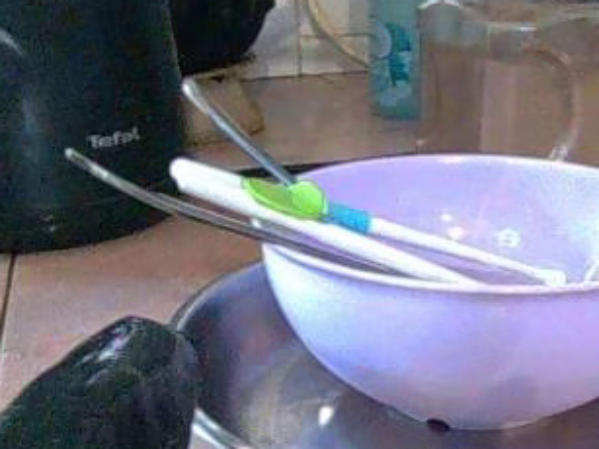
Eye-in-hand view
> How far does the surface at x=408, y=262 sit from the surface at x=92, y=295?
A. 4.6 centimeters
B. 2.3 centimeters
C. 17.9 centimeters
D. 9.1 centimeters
C
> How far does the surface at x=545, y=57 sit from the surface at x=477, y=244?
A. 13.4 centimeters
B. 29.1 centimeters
A
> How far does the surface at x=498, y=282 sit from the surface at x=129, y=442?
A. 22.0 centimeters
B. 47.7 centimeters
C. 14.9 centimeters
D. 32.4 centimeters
A
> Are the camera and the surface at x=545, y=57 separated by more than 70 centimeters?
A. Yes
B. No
B
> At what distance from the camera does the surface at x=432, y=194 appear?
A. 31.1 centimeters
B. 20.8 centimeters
A
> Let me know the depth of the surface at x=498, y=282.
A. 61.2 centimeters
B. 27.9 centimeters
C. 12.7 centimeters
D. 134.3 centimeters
B
